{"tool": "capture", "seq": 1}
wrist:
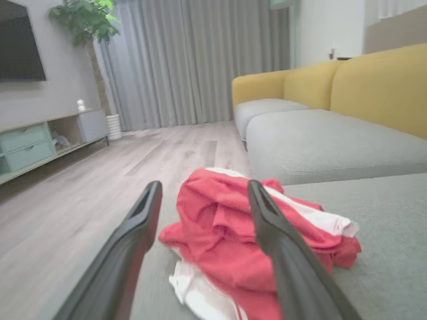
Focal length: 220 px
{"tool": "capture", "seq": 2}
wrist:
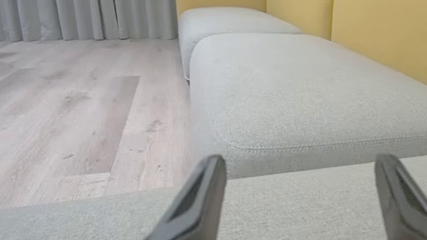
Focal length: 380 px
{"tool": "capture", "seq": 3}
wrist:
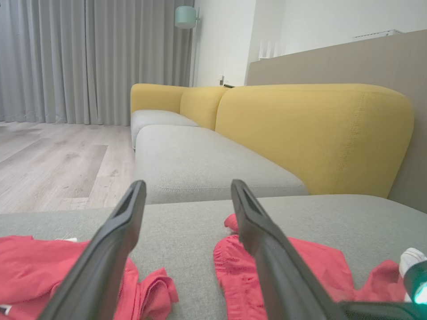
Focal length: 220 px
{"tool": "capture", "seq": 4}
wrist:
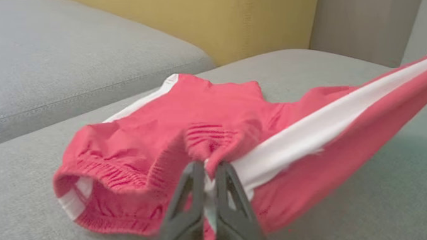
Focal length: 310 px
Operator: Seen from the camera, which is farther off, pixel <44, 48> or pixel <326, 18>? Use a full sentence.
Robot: Out of pixel <44, 48> and pixel <326, 18>, the one further from the camera is pixel <326, 18>.
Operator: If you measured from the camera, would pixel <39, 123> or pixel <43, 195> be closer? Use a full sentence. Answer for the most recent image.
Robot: Out of pixel <39, 123> and pixel <43, 195>, closest to the camera is pixel <43, 195>.
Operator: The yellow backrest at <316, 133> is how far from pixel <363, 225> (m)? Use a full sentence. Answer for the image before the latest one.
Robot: In the real scene, pixel <363, 225> and the yellow backrest at <316, 133> are separated by 0.48 metres, point to point.
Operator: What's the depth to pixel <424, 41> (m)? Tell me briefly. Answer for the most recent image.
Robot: The depth at pixel <424, 41> is 0.98 metres.
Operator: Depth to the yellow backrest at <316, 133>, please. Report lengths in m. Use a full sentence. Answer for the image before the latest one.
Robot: The depth at the yellow backrest at <316, 133> is 0.86 metres.
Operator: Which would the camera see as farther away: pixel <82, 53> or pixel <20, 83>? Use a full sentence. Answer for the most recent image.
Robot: Comparing how far pixel <82, 53> and pixel <20, 83> are from the camera, the farther is pixel <82, 53>.
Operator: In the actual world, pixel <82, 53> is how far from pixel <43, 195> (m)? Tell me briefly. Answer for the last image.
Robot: As the crow flies, pixel <82, 53> to pixel <43, 195> is 0.47 metres.
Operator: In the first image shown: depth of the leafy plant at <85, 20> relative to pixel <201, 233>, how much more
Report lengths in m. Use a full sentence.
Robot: The depth offset of the leafy plant at <85, 20> relative to pixel <201, 233> is 2.34 metres.
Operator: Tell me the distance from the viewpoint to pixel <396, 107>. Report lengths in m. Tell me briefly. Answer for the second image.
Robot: The camera sees pixel <396, 107> at a depth of 0.67 metres.
